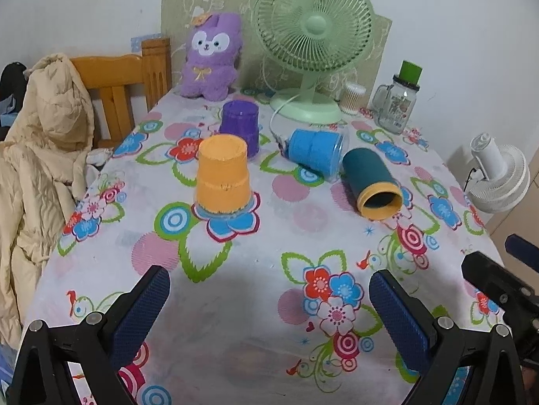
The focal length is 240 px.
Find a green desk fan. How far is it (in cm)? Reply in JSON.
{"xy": [311, 19], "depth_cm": 30.8}
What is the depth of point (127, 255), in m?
0.229
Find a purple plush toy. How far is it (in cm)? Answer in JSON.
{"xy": [213, 44], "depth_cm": 44.9}
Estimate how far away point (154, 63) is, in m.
0.492
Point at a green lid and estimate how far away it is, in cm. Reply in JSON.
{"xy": [409, 72], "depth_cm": 43.3}
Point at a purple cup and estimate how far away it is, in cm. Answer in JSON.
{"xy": [240, 115], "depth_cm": 31.8}
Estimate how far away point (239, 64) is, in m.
0.559
